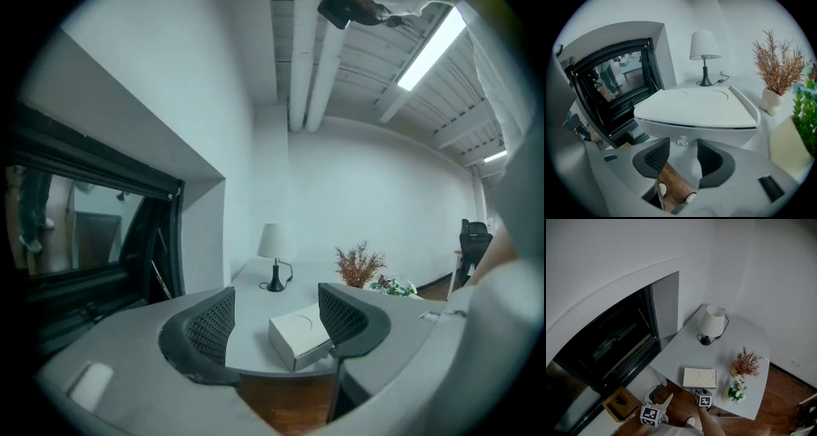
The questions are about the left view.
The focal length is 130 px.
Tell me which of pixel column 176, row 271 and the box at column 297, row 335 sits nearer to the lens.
The box at column 297, row 335

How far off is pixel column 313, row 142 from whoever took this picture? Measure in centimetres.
141.2cm

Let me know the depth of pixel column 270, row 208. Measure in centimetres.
124.4cm

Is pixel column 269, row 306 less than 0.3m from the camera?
No

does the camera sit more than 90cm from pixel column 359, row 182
Yes

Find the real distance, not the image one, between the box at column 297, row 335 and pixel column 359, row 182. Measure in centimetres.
164.9cm

